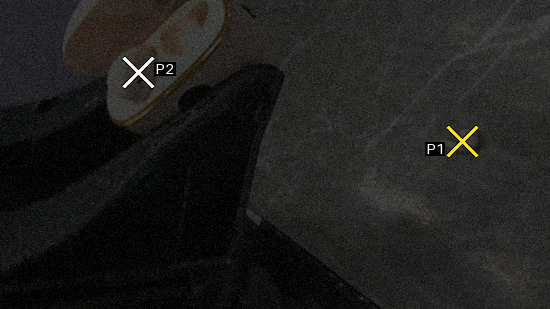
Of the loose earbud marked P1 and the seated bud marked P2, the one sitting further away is the loose earbud.
